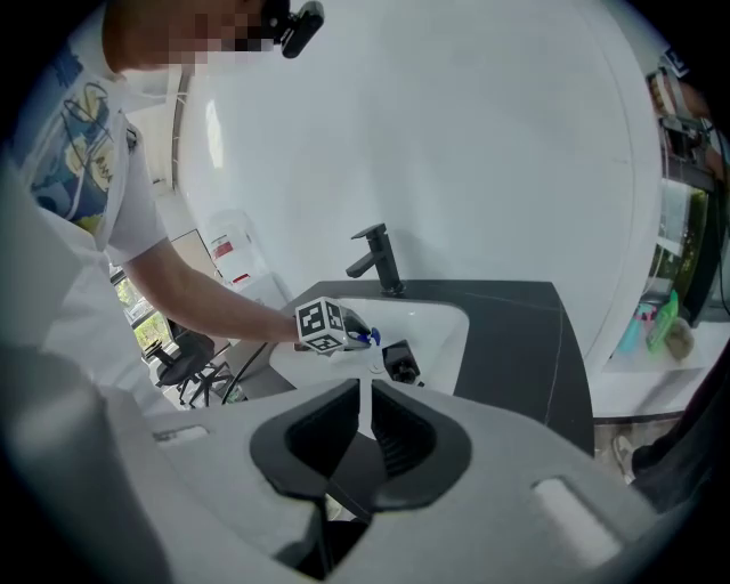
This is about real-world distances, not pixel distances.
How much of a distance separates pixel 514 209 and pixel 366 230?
1.064 feet

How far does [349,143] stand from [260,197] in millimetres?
554

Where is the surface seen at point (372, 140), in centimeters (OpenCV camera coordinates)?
(1.6, -36.9, 33.7)

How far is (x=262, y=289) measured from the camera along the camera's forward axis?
3.103 ft

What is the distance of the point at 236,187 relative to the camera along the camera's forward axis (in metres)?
0.754

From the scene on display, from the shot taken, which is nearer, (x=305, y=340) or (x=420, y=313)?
(x=305, y=340)

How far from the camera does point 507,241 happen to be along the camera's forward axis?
0.302 m

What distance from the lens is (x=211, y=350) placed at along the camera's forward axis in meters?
1.427

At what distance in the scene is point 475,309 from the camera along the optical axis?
316 mm

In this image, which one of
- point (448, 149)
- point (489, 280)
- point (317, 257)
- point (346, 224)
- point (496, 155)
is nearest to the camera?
point (496, 155)

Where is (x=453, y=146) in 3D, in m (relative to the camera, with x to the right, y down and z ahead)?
(0.176, -0.295, 0.262)

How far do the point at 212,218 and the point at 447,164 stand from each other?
109.9cm

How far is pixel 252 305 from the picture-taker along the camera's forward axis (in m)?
0.274

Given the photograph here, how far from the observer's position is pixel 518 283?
1.053 ft

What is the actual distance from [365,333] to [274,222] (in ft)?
2.195

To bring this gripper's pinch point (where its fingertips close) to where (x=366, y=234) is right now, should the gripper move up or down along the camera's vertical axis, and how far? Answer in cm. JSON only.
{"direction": "up", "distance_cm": 18.9}

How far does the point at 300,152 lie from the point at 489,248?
62.0 cm

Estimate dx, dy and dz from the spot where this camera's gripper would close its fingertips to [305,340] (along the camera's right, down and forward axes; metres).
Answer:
(-0.100, 0.030, 0.182)

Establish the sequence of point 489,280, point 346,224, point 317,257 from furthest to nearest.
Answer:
1. point 317,257
2. point 346,224
3. point 489,280

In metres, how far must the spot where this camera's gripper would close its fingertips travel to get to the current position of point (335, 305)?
0.237

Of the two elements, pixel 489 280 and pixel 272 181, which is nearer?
pixel 489 280

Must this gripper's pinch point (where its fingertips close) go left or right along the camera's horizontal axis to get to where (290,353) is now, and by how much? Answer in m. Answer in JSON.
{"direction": "left", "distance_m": 0.183}

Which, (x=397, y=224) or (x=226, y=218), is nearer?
(x=397, y=224)

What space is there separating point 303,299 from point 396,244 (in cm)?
40.1

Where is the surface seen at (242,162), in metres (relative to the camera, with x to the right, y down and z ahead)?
(-0.609, -0.645, 0.618)

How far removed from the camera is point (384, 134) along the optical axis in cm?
31.4

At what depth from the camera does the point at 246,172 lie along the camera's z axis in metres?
0.640
